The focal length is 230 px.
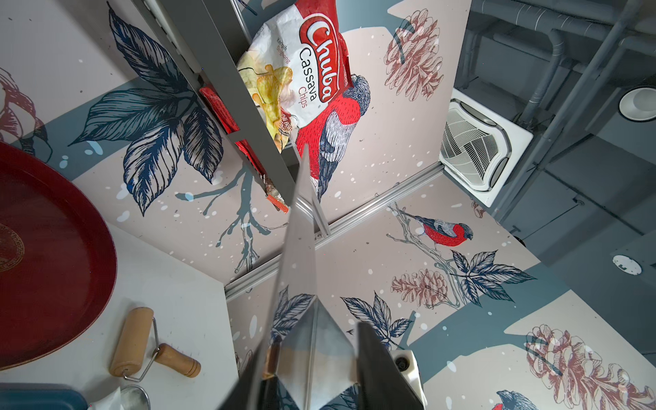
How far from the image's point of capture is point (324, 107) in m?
0.434

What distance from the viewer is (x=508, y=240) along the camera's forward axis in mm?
736

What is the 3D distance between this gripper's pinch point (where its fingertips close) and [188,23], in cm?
27.8

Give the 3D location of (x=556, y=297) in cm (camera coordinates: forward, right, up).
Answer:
(63.1, 64.0, -24.9)

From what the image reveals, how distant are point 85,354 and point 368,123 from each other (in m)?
0.708

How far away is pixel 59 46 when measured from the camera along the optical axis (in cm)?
31.6

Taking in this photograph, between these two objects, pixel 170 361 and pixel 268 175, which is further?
pixel 170 361

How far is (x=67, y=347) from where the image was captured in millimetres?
321

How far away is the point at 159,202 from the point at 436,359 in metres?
0.806

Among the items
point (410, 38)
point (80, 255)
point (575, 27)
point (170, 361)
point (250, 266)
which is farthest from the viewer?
point (575, 27)

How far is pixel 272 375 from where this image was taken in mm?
64

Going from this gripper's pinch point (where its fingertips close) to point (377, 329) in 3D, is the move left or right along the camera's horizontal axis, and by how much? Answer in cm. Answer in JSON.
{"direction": "right", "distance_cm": 16.3}

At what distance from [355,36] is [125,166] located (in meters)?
0.525

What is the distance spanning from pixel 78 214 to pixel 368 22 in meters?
0.655

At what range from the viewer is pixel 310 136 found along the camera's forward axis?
0.604 metres

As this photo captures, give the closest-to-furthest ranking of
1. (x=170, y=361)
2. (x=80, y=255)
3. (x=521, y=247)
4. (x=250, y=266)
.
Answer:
1. (x=80, y=255)
2. (x=170, y=361)
3. (x=521, y=247)
4. (x=250, y=266)

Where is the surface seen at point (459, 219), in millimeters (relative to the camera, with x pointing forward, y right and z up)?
(809, 478, -63)

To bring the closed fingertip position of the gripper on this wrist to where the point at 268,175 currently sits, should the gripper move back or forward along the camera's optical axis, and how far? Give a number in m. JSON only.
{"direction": "forward", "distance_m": 0.305}

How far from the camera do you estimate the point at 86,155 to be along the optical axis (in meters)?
0.412

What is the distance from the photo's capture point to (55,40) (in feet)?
1.021

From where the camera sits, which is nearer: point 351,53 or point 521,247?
point 351,53

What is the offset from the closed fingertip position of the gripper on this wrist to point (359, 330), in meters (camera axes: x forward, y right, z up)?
(-0.006, 0.014, 0.003)

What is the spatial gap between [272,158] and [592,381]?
85.8 centimetres

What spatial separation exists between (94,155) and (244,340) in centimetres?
64.6

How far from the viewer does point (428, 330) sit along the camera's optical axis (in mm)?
665

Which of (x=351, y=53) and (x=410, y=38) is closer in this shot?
(x=351, y=53)

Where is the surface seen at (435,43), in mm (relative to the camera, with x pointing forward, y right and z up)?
(572, 279, 366)
